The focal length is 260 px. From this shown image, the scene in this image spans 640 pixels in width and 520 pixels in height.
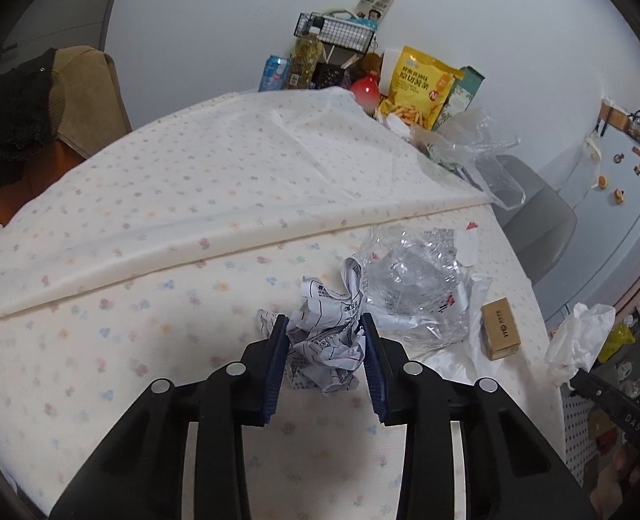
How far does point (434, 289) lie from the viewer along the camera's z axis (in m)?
0.136

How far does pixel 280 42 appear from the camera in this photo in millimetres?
722

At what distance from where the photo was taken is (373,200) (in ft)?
0.904

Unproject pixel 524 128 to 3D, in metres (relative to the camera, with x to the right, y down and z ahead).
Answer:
(0.897, -0.573, 0.740)

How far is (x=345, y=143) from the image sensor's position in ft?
1.419

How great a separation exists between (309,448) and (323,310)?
8.2 cm

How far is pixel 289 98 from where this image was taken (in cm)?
43.2

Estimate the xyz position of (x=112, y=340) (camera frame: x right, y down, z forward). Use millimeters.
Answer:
(-127, 50, 113)

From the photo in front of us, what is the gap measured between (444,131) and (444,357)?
1.673 feet

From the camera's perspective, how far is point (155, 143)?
259mm

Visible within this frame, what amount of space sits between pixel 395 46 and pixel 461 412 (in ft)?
3.487

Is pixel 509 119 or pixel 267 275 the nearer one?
pixel 267 275

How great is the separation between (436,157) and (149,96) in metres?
1.353

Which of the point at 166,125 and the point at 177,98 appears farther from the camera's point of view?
the point at 177,98

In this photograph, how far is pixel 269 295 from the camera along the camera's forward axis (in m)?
0.176

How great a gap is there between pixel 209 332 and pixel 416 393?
0.409 feet

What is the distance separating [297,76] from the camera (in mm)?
624

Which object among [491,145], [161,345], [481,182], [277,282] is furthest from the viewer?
[481,182]

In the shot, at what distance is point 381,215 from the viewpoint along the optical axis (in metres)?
0.275

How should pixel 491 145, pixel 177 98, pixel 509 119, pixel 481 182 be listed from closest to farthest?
pixel 491 145
pixel 481 182
pixel 509 119
pixel 177 98

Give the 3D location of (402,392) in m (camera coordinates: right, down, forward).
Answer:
(0.025, 0.040, 0.067)

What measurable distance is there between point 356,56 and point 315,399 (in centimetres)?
91.5

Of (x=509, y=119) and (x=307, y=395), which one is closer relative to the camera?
(x=307, y=395)
